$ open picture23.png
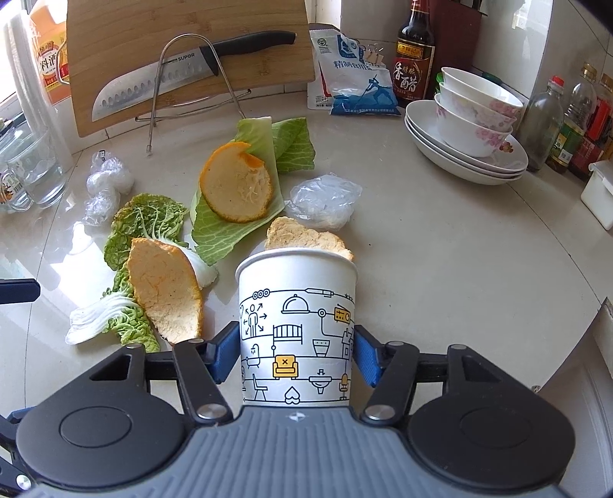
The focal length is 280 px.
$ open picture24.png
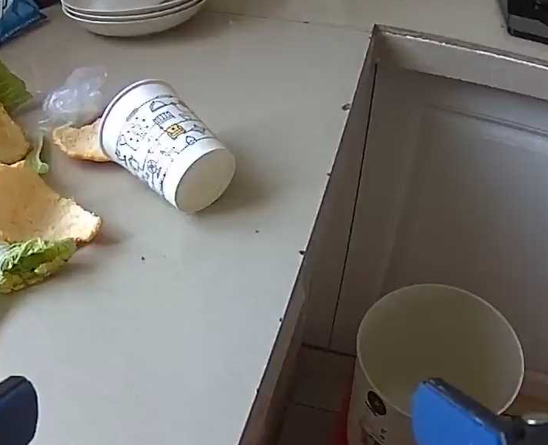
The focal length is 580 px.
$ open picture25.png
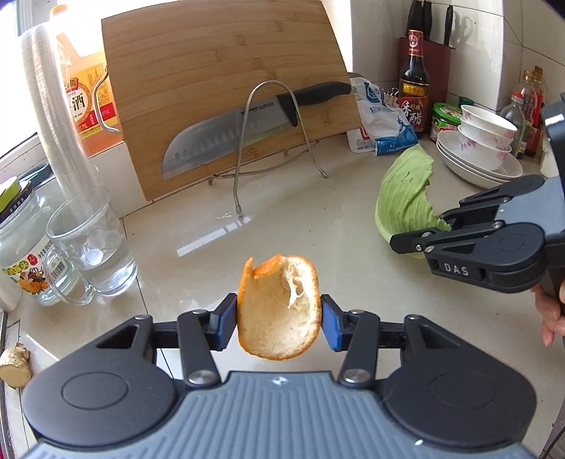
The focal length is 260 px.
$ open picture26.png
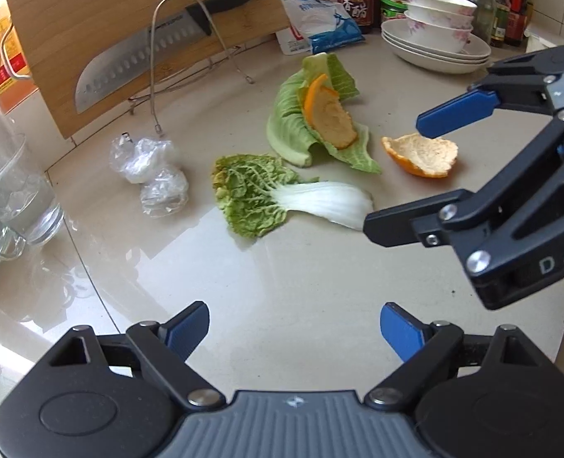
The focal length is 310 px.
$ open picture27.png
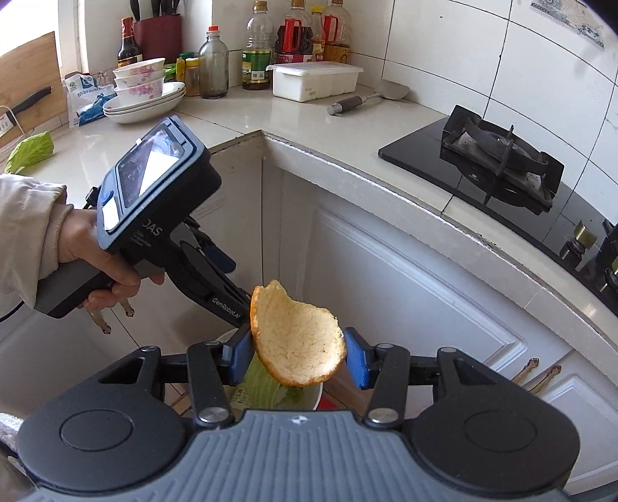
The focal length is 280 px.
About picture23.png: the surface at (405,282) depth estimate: 216 millimeters.
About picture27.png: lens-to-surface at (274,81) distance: 535 millimeters.
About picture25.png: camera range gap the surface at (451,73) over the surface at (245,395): 398 millimeters.
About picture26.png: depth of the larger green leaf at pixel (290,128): 266 millimeters.
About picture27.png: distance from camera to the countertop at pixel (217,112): 474 millimeters.
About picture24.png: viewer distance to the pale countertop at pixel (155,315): 336 millimeters.
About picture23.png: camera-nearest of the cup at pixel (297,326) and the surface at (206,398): The surface at (206,398).
